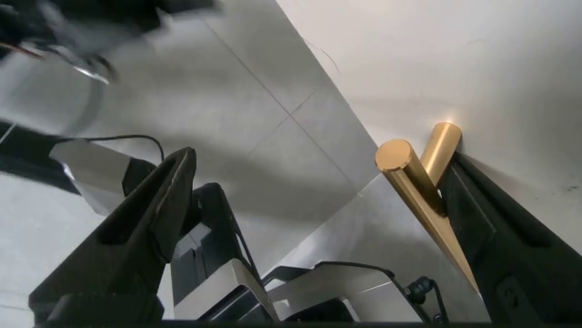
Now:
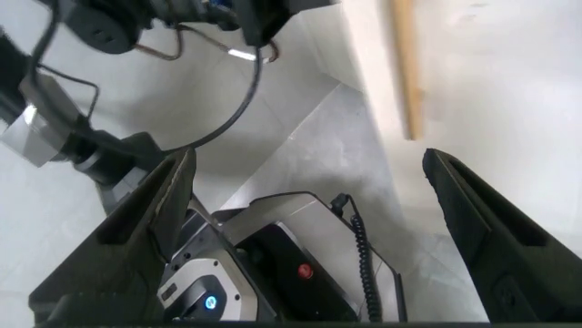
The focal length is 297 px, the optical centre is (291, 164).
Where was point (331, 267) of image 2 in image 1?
out of view
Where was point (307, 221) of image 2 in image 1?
[377, 306]
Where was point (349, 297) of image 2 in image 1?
out of view
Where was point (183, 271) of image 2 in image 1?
out of view
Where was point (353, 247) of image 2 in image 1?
out of view
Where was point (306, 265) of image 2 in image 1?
out of view
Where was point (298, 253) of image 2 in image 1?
out of view
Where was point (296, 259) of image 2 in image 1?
out of view
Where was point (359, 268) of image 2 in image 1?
out of view
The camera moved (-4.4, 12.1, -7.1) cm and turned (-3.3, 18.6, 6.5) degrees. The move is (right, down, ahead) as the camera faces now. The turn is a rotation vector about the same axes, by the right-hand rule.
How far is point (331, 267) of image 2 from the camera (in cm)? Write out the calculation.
Match in image 1: out of view, so can't triangulate
Estimated depth: about 76.6 cm
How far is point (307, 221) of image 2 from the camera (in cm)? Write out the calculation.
Match in image 1: (377, 306)
Lens distortion: small
Without the rotation = (377, 306) rotated by (3.3, -18.6, -6.5) degrees = (291, 275)
Shift in y = 275 - 221 = 54 px
Pixels from centre = 275 - 164 = 111 px
Depth = (focal length * move down - pixels from centre * move ahead) / shift = (297 * 12.1 - 111 * (-7.1)) / 54 = (3593.7 - (-788.1)) / 54 = 4381.8 / 54 = 81.1 cm
